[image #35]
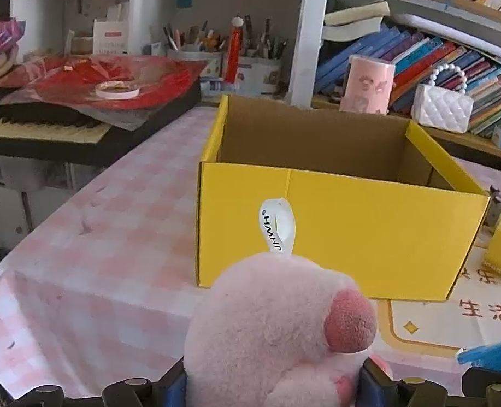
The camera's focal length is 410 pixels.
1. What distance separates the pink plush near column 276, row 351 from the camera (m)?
0.112
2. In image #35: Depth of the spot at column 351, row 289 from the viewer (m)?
0.117
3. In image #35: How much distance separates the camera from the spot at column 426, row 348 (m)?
0.302
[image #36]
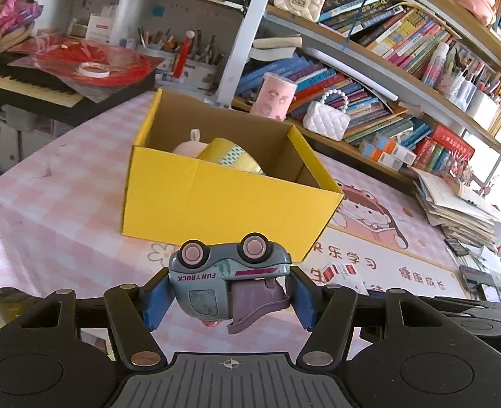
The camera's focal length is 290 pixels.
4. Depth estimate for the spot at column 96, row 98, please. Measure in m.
0.513
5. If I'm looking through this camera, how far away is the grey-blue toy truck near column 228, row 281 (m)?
0.119
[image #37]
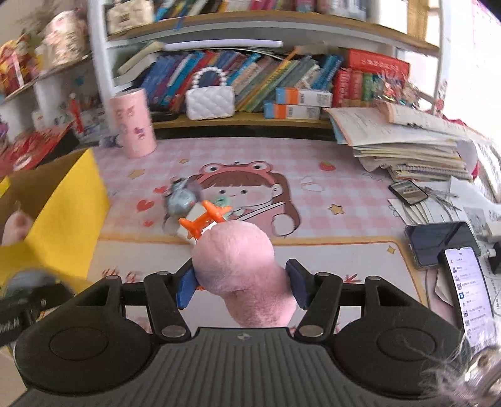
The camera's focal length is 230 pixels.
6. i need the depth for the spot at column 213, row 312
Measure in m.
0.233
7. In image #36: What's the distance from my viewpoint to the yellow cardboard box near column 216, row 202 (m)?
0.305
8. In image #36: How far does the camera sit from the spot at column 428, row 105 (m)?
0.907
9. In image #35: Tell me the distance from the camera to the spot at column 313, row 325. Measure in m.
0.111
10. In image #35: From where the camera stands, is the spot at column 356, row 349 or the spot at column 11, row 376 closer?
spot at column 356, row 349
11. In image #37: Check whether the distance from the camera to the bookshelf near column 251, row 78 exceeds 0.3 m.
yes
